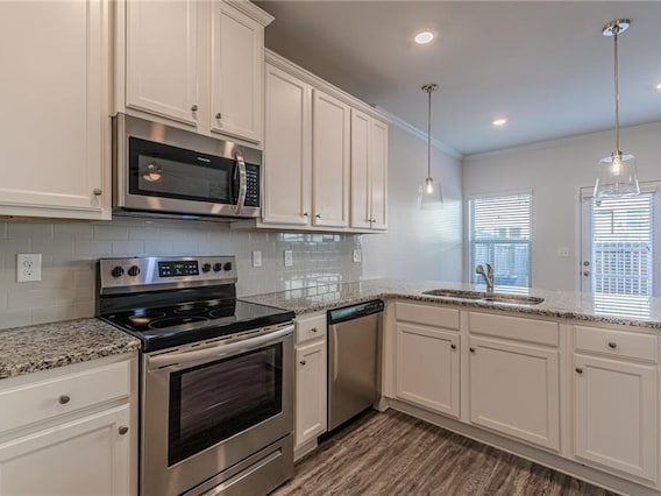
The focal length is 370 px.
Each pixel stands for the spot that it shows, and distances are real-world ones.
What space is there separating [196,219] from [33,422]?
1.21 meters

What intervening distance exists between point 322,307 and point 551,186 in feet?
13.8

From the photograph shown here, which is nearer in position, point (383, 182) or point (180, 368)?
point (180, 368)

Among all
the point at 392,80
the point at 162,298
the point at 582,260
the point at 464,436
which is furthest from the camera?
the point at 582,260

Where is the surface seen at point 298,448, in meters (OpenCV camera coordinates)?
(-0.18, 1.15, 2.10)

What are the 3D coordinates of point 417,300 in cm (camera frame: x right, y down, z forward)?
(61, 37, 258)

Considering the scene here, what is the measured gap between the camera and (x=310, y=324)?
2.15m

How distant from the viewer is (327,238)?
3.21 m

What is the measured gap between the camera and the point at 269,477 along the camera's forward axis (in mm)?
1850

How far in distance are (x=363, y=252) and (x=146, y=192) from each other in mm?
2293

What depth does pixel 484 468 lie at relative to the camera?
210 cm

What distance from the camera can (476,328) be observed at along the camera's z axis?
2288mm

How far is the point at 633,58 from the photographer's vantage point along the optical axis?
2719 mm

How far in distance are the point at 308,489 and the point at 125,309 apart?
4.33 feet

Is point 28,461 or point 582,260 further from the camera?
point 582,260

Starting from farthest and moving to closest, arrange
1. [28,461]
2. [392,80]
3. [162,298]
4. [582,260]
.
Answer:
[582,260], [392,80], [162,298], [28,461]

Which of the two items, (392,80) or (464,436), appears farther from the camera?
(392,80)

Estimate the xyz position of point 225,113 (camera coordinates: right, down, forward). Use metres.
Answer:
(-0.56, -0.72, 1.96)

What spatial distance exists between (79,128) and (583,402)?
2722 millimetres

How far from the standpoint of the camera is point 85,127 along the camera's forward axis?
151 cm

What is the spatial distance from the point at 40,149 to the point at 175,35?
2.67 ft

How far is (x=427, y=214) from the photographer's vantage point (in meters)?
4.74

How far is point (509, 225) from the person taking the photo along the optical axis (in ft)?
17.5
